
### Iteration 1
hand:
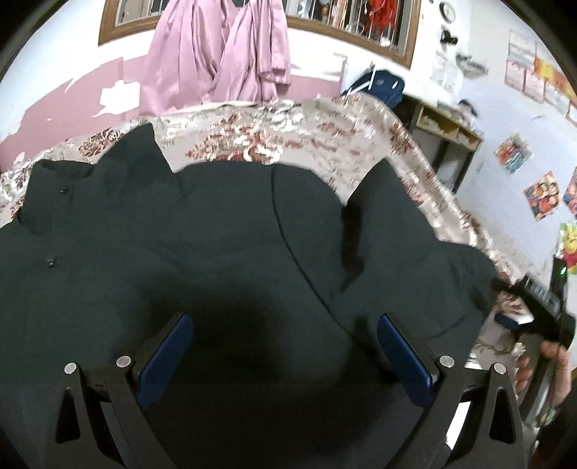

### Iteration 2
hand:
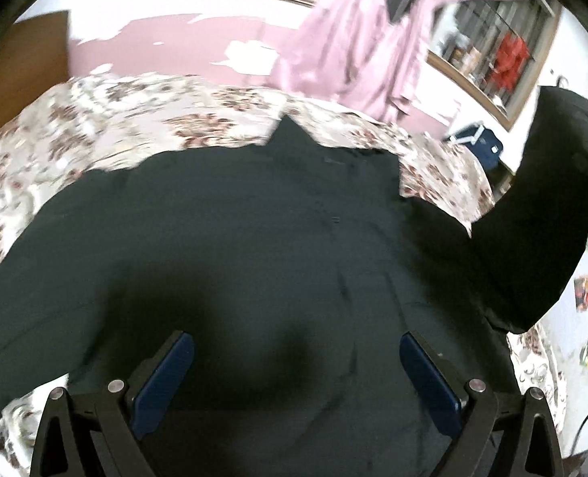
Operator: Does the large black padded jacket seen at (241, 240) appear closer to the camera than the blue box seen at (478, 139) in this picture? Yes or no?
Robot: Yes
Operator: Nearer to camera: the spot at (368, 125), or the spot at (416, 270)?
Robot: The spot at (416, 270)
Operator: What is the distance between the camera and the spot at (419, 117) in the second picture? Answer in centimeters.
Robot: 112.1 centimeters
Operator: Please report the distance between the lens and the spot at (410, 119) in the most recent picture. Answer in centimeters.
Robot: 112.6 centimeters
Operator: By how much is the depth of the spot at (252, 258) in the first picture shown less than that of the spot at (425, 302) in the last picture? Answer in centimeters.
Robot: 10.7 centimeters
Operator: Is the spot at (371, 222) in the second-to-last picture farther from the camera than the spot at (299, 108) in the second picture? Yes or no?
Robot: No
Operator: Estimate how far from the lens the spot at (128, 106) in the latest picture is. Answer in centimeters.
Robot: 59.7 centimeters
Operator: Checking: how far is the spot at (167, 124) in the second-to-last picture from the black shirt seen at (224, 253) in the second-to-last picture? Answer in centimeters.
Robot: 67.4 centimeters
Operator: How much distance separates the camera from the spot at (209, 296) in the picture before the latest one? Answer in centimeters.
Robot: 12.6 centimeters
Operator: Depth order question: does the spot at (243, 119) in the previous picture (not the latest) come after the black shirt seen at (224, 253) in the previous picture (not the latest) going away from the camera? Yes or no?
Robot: Yes
